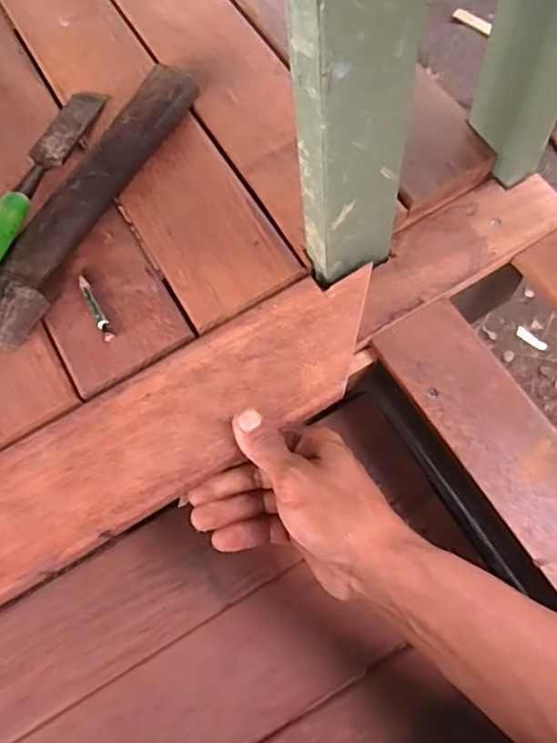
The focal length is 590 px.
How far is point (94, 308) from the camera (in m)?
0.425
